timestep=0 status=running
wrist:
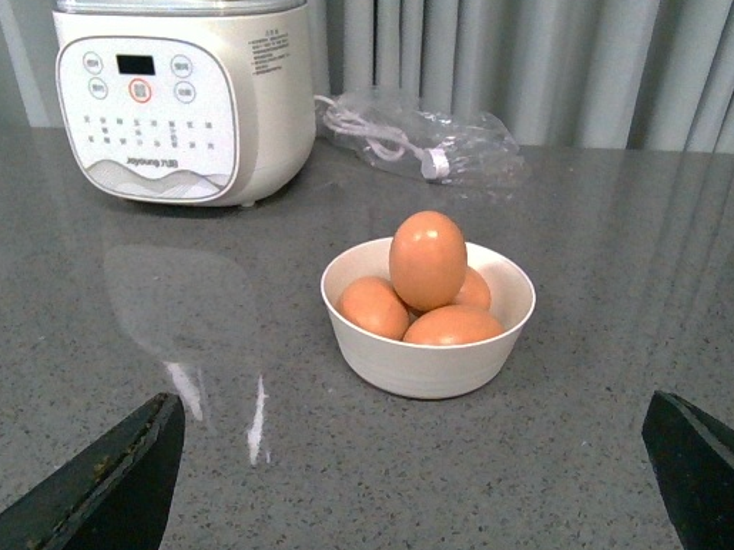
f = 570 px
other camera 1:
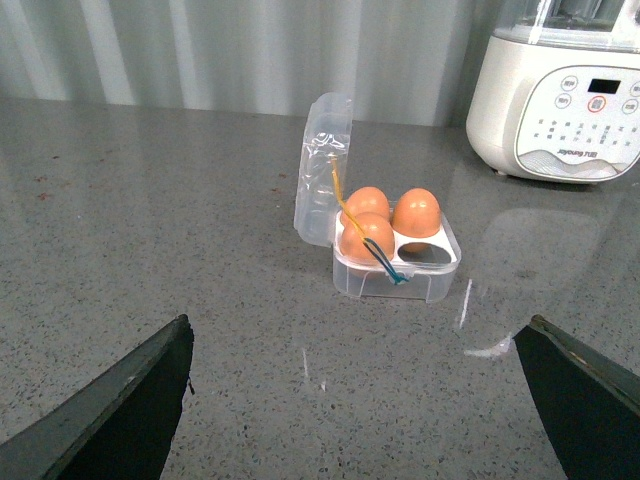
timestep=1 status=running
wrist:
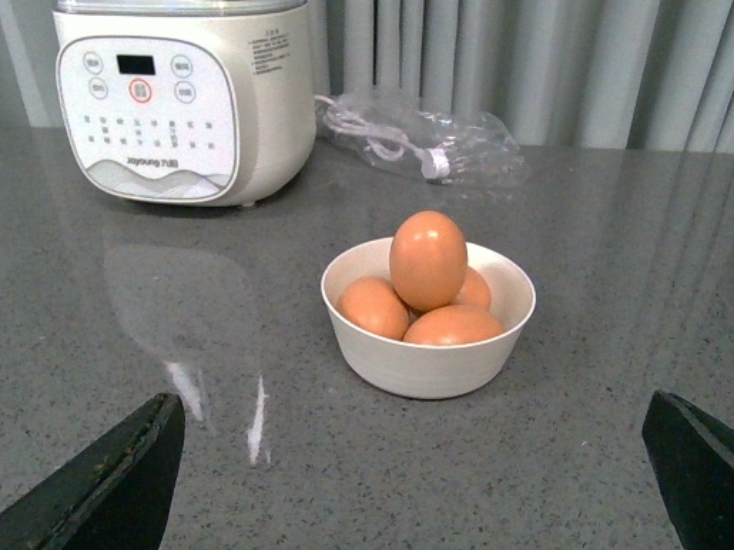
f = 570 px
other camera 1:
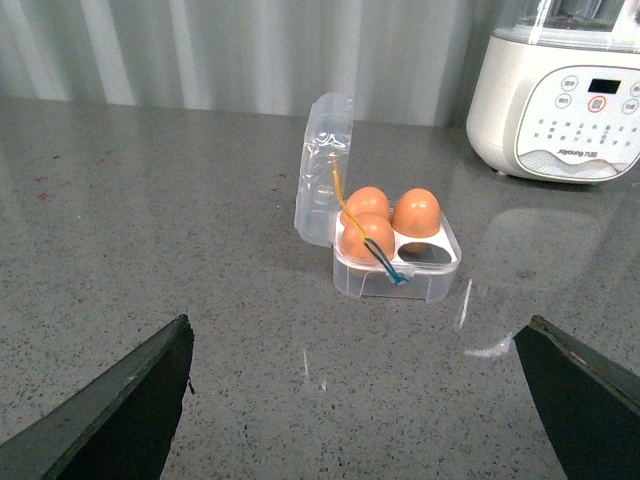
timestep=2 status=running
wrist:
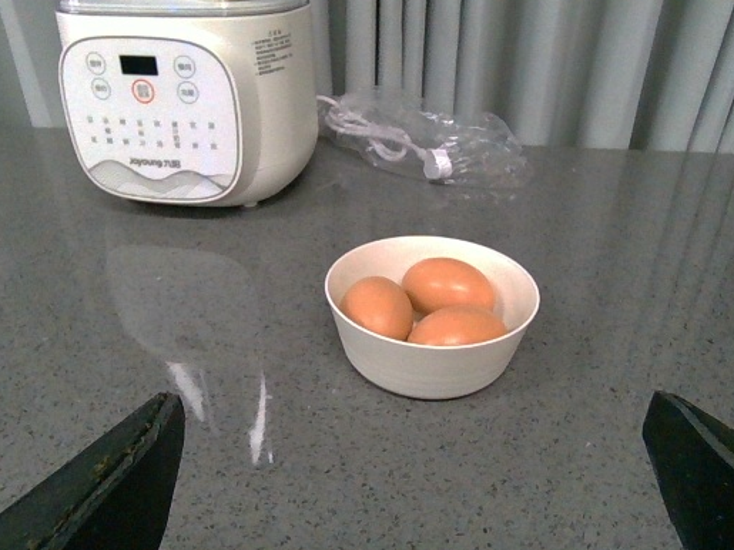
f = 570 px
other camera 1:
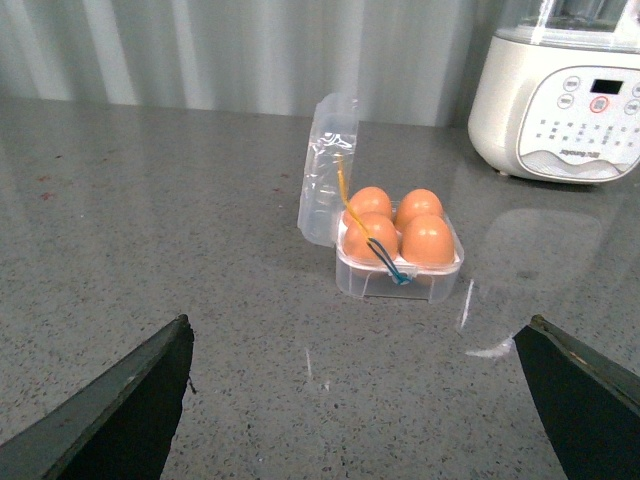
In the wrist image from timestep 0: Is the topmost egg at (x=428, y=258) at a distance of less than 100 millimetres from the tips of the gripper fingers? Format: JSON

{"estimate": false}

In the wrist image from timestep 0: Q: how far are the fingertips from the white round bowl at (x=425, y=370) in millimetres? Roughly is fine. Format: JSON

{"estimate_mm": 185}

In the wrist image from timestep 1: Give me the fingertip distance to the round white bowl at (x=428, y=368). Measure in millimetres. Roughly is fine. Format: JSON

{"estimate_mm": 184}

